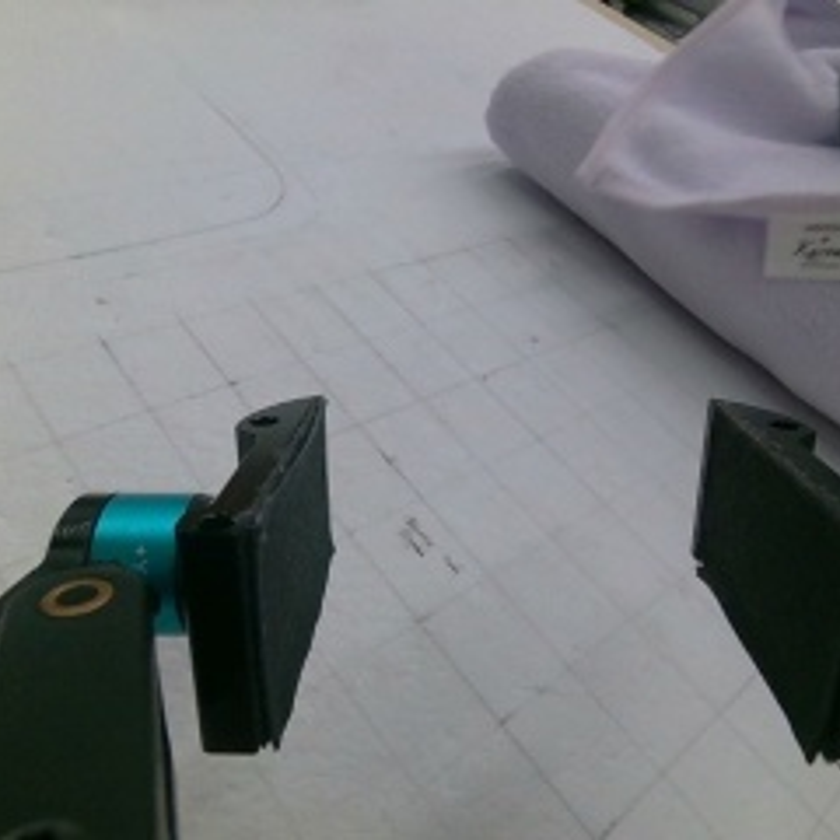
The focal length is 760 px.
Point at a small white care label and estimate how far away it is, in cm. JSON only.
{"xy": [824, 246], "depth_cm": 20.9}
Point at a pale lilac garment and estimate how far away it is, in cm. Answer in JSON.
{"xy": [680, 148], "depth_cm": 23.5}
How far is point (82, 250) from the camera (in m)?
0.194
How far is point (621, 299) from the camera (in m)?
0.251
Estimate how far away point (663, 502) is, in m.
0.189
